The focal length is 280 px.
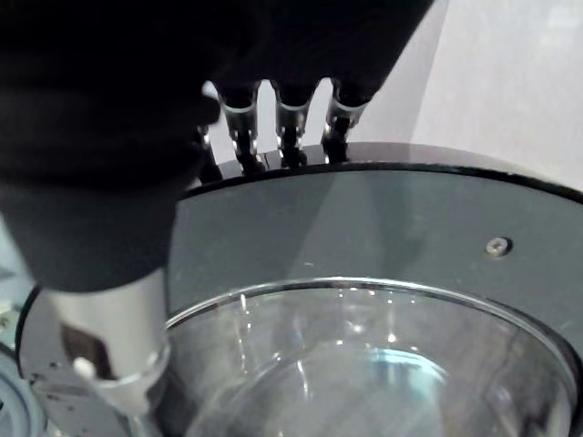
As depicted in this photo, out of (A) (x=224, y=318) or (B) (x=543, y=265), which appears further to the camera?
(A) (x=224, y=318)

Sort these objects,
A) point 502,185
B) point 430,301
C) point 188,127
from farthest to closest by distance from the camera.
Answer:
point 430,301 > point 502,185 > point 188,127

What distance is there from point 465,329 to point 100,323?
199mm

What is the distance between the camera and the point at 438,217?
5.28 inches

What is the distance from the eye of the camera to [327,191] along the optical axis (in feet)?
0.434

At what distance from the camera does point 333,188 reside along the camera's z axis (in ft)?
0.430

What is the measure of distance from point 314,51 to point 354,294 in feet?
0.475

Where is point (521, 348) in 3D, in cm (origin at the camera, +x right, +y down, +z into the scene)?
(14.8, 7.1, 17.9)

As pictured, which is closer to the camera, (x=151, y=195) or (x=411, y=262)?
(x=151, y=195)

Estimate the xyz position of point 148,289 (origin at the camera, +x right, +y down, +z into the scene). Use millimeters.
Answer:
(-38, 15, 81)

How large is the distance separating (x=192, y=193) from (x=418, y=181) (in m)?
0.103

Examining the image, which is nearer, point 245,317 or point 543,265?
point 543,265

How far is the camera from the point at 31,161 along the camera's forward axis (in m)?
0.049

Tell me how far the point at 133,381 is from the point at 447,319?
176mm

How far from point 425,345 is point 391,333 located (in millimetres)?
26

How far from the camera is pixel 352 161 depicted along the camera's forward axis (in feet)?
0.408

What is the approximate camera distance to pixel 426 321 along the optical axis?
18.7 cm

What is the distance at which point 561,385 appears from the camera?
0.588 feet

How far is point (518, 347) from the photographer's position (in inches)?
7.06

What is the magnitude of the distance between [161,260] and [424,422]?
0.752ft

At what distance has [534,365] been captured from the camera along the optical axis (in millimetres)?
182

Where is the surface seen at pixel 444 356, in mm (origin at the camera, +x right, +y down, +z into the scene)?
(111, 85, 199)

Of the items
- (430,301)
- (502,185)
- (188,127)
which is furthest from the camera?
(430,301)
